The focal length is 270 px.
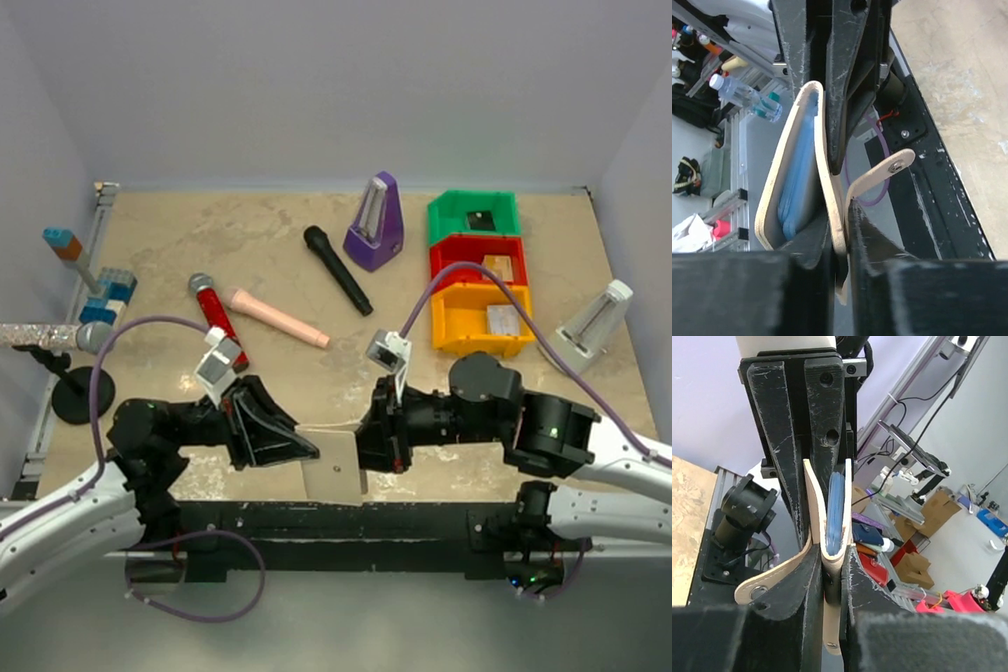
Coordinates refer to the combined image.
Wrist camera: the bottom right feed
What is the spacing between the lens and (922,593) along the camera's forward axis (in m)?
0.825

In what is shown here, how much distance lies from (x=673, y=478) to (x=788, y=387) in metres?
0.558

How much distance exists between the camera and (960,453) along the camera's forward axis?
2617mm

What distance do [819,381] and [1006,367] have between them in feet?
8.900

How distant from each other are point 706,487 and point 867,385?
1.569 ft

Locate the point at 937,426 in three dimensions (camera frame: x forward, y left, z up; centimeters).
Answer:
(238.8, -86.5, 69.1)

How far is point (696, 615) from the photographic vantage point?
1.27 inches

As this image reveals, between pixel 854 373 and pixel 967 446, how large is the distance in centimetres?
274.1

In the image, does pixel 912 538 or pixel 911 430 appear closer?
pixel 911 430

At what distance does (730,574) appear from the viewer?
1.575ft

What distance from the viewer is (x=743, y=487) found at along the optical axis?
46.4cm

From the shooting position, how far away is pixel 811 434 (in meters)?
0.168

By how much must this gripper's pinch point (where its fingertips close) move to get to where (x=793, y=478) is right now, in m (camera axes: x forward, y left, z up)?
(0.022, 0.025, 0.041)

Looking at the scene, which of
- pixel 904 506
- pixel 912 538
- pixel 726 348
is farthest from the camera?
pixel 912 538

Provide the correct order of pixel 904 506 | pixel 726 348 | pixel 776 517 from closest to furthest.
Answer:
pixel 726 348 → pixel 776 517 → pixel 904 506

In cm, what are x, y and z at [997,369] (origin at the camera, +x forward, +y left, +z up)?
(220.4, -130.2, 111.6)

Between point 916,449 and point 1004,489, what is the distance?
2567 millimetres

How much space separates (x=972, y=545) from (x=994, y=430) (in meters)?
1.123

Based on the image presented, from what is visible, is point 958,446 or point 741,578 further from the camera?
point 958,446

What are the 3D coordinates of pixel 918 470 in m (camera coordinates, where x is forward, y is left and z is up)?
(1.501, -0.437, 0.184)

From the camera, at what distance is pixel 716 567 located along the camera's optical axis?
47.4cm

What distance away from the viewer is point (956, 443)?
2535 mm

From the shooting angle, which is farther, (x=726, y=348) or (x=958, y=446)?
(x=958, y=446)

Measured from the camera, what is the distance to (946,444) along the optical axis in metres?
2.522

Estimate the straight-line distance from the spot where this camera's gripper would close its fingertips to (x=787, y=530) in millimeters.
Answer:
591

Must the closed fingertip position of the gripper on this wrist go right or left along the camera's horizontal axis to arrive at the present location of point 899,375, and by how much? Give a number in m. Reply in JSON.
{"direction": "right", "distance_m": 0.161}

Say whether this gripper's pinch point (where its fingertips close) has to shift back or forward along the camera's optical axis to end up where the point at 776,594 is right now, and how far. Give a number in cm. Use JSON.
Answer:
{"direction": "back", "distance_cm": 6.6}
